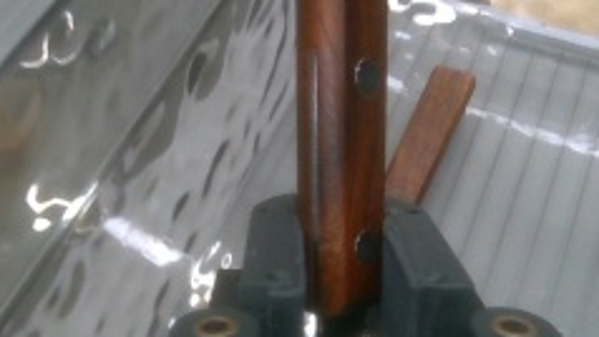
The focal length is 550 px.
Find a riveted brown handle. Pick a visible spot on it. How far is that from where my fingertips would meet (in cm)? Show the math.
Where the fingertips would meet: at (329, 235), depth ≈ 11.2 cm
Riveted brown handle: at (338, 66), depth ≈ 8.3 cm
Ahead = object depth - fingertip depth = 8.3 - 11.2 = -2.9 cm
Right of the fingertips ≈ -0.1 cm
Down from the fingertips ≈ -2.7 cm
Straight-line distance = √(ahead² + right² + down²) = √((-2.9)² + (-0.1)² + (-2.7)²) = 4.0 cm
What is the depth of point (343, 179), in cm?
8.6
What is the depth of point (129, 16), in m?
0.169
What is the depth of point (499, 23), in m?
0.223
